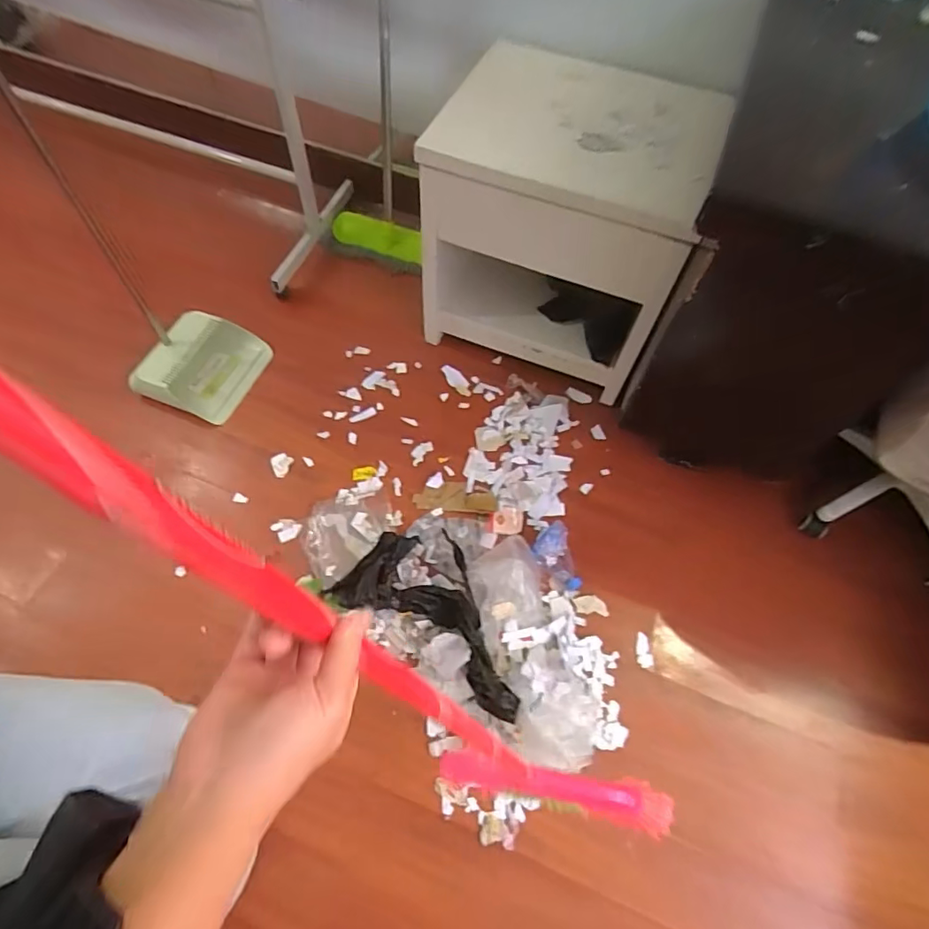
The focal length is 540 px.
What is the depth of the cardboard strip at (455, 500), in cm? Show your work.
Edge pixels: (413, 496), (497, 503)
Physical span: about 19.8 cm
Apparent span = sqrt((497 - 413)^2 + (503 - 496)^2) = 84 px
Distance from the camera = focal length * physical span / apparent span = 540 * 19.8 / 84 = 127.3 cm
